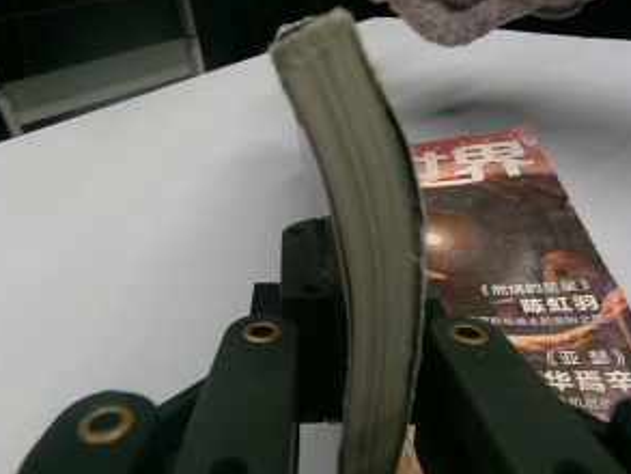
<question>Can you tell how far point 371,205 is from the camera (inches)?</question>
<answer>About 2.2 in.</answer>
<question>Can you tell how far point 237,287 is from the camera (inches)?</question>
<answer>About 8.3 in.</answer>
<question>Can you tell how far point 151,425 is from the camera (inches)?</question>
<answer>About 2.2 in.</answer>
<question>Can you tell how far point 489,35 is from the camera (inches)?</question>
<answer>About 20.5 in.</answer>
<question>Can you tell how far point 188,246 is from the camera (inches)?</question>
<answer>About 9.4 in.</answer>
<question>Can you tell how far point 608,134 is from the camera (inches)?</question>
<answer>About 12.2 in.</answer>
